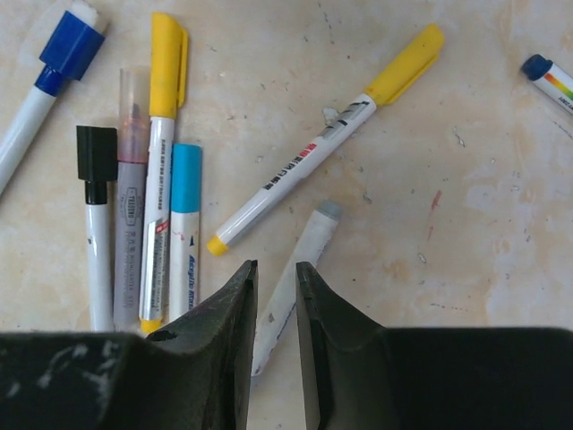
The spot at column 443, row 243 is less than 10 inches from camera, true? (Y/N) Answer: Y
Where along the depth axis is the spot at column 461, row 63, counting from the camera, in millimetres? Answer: 165 millimetres
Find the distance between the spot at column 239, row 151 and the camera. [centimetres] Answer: 16.4 centimetres
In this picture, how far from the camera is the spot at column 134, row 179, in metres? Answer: 0.154 metres
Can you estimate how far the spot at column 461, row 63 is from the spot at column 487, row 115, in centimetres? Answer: 2.8 centimetres
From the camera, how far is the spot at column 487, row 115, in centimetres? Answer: 17.0 centimetres
